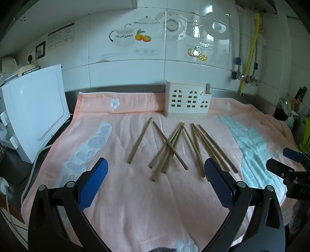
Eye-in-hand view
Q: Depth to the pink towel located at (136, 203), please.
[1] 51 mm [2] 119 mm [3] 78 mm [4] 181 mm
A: 4
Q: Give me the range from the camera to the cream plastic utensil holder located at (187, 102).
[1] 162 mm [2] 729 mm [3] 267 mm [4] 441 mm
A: 4
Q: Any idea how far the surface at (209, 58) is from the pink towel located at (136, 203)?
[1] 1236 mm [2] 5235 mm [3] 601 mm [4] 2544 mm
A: 3
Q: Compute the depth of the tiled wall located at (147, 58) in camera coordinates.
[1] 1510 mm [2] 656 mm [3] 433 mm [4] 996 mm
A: 3
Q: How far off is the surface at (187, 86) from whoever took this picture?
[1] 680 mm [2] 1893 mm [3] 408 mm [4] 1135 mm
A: 3
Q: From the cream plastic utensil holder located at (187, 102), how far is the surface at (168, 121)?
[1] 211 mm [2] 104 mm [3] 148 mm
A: 2
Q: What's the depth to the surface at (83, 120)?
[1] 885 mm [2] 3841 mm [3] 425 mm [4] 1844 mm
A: 3
